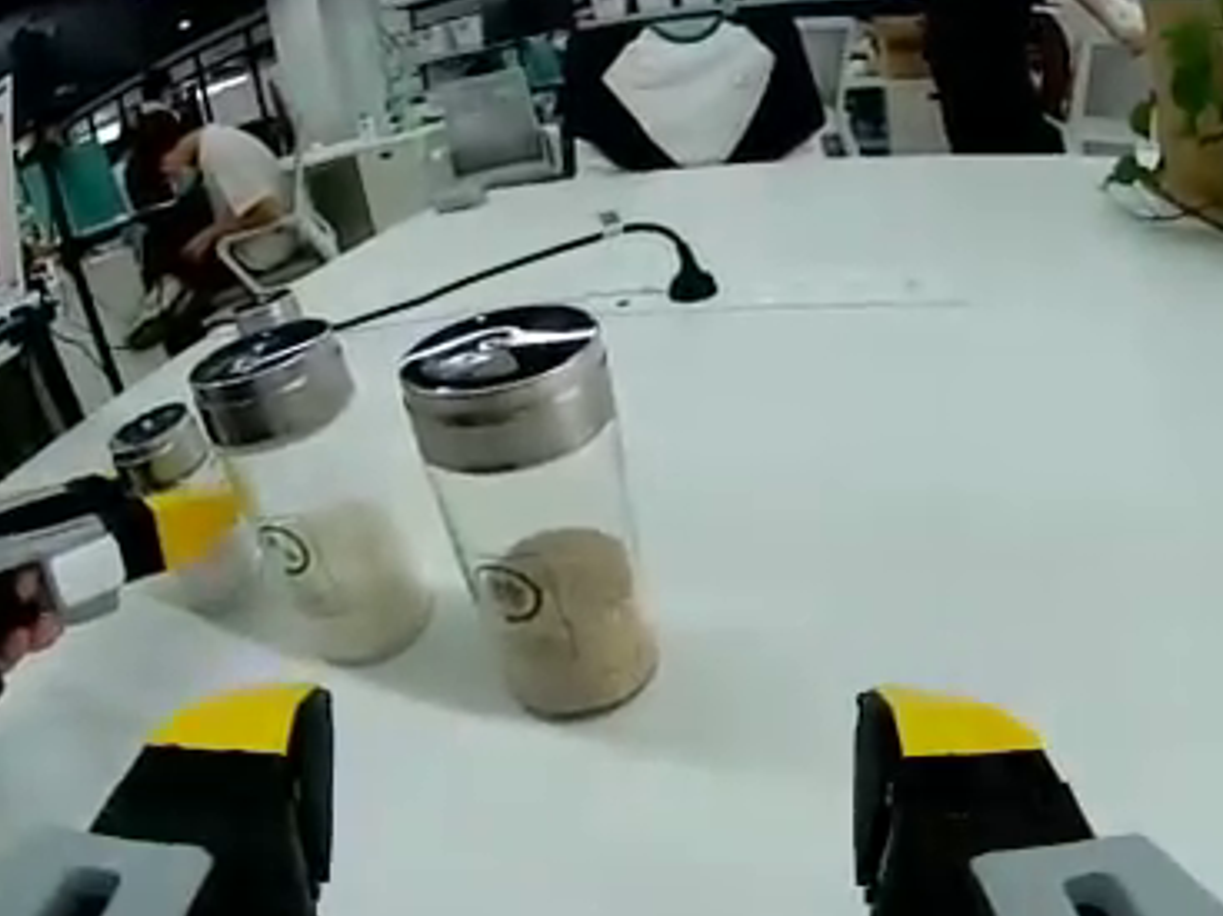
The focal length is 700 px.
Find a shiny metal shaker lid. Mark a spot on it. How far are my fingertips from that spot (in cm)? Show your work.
Where the fingertips would meet: at (652, 669), depth ≈ 12.8 cm
Shiny metal shaker lid: at (508, 391), depth ≈ 15.8 cm
Ahead = object depth - fingertip depth = 15.8 - 12.8 = 3.0 cm
Right of the fingertips ≈ -3.0 cm
Down from the fingertips ≈ -5.3 cm
Total distance = √(ahead² + right² + down²) = √(3.0² + (-3.0)² + (-5.3)²) = 6.8 cm
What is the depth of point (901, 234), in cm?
58.9
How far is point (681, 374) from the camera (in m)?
0.41
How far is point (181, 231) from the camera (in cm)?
202.9
